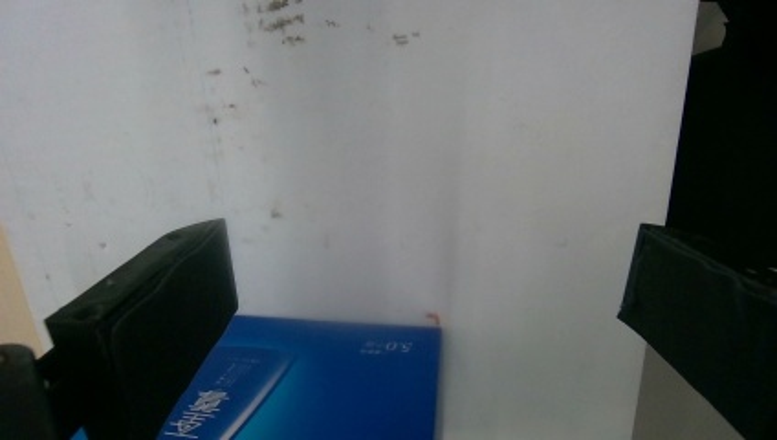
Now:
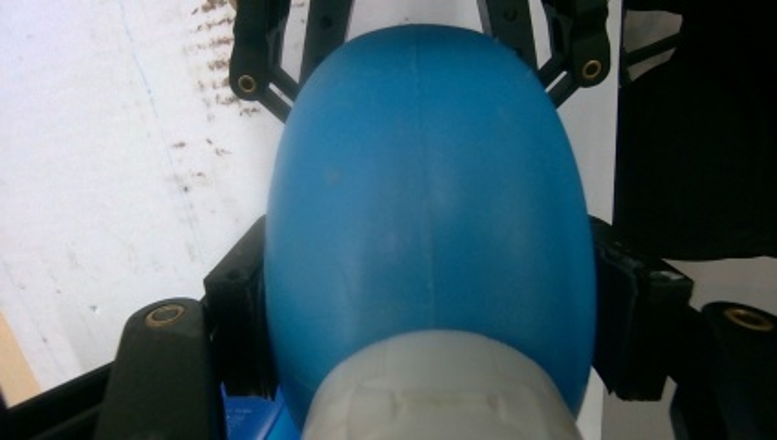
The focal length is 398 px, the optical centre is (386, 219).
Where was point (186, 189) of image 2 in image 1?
[215, 121]
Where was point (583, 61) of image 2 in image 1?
moved
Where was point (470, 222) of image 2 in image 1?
out of view
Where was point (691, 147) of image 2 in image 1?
[748, 137]
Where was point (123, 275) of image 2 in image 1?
[138, 212]
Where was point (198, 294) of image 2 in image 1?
hidden
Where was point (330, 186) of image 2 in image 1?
out of view
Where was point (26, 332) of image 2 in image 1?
[30, 267]
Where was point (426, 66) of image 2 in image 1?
out of view
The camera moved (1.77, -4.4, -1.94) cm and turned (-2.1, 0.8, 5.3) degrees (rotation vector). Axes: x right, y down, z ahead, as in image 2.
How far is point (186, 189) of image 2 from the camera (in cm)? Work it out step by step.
Match in image 1: (215, 121)
Lens distortion: small
Without the rotation = (215, 121) rotated by (2.1, -0.8, -5.3) degrees = (198, 122)
Parallax in y = 122 - 189 = -67 px
Pixels from centre = 122 - 219 = -97 px
Depth = (focal length * move down - pixels from centre * move ahead) / parallax = (398 * (-4.4) - (-97) * (-1.94)) / (-67) = (-1751.2 - 188.18) / (-67) = -1939.38 / (-67) = 28.9 cm
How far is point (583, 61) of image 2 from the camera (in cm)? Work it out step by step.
Match in image 1: it moved, so can't triangulate
Estimated depth: about 9.1 cm
